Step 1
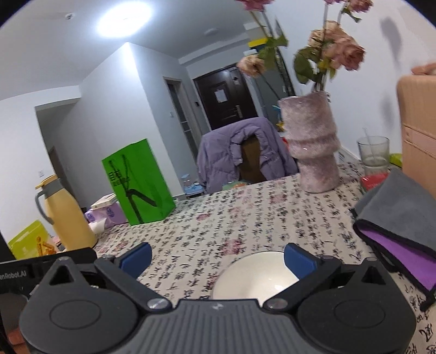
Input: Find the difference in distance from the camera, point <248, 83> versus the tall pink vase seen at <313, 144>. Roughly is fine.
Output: 3.8 m
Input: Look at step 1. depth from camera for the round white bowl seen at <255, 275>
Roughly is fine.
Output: 0.3 m
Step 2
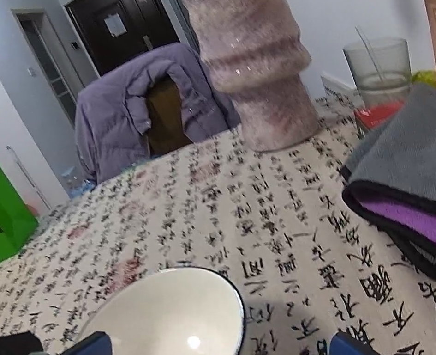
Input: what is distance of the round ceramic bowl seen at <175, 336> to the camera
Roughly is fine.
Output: 0.2 m
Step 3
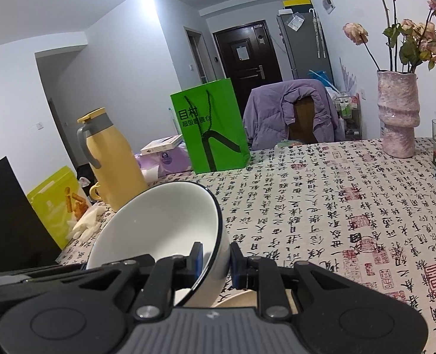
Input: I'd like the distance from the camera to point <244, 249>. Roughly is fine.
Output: 0.4 m
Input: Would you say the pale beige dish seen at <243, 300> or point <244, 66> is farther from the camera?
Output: point <244, 66>
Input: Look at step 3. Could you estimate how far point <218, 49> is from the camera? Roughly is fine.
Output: 4.4 m
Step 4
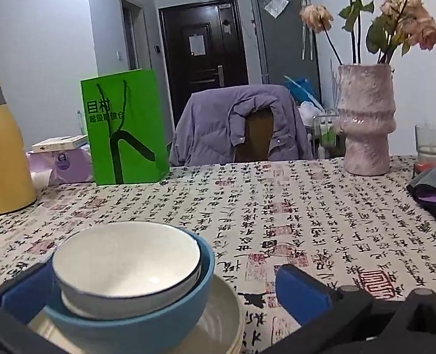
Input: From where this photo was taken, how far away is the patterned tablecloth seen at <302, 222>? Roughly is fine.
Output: 0.5 m
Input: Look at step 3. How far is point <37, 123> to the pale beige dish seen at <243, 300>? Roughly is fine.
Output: 3.0 m
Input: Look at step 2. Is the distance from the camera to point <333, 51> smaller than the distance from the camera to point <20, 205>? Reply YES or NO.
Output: NO
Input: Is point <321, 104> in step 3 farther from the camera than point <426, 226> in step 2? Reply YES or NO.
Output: YES
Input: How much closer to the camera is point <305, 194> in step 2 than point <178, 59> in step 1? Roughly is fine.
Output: 3.6 m
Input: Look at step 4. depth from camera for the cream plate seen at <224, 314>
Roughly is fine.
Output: 0.3 m
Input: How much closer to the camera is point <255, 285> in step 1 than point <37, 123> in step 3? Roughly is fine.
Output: 1.7 m
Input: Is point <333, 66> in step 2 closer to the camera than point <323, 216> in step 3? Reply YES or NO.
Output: NO
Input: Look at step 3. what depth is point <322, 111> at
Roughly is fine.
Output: 1.1 m
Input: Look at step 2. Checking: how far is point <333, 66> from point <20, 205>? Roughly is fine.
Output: 1.1 m
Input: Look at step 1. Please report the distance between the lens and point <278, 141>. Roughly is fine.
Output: 1.1 m
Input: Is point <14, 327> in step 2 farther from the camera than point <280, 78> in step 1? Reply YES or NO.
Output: NO
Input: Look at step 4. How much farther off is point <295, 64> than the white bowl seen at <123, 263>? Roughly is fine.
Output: 2.9 m
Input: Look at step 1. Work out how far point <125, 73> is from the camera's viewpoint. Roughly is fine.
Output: 2.5 m
